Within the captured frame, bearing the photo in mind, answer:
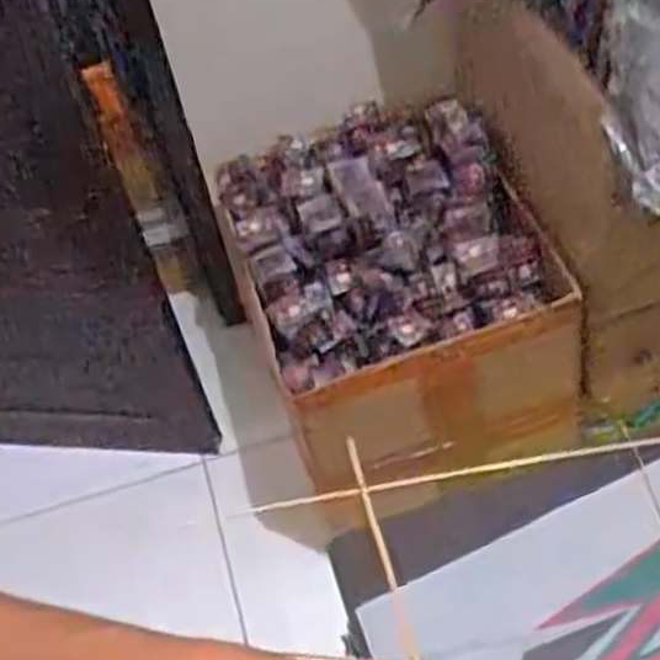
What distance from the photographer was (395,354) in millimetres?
1361

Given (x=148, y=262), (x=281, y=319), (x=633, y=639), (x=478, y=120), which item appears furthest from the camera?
(x=148, y=262)

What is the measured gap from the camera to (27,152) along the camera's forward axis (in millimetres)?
1660

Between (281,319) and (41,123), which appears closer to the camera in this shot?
(281,319)

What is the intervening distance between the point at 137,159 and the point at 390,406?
0.81 meters

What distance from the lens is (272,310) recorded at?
1.37 metres

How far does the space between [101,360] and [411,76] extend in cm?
86.7

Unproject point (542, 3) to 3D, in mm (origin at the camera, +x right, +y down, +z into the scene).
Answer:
(294, -447, 1356)

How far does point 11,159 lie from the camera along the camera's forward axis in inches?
65.94

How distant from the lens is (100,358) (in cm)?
200.0

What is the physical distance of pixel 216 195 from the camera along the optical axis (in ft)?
5.36

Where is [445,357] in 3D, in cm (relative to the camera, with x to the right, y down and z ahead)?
(16.0, 3.9, 133.1)

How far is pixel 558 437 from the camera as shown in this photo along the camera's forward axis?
4.814ft

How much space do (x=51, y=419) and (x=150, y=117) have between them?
63.2 centimetres

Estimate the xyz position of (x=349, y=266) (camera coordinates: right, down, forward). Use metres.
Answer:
(0.030, -0.092, 1.452)

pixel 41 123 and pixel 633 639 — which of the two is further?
pixel 41 123

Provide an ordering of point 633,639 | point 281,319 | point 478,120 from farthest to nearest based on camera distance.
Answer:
1. point 478,120
2. point 281,319
3. point 633,639

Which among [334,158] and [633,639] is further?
[334,158]

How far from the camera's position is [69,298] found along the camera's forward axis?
1923mm

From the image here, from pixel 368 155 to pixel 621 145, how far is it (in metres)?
0.52

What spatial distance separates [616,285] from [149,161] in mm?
920

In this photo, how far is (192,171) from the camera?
188.7cm

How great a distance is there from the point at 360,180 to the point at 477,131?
0.20 metres
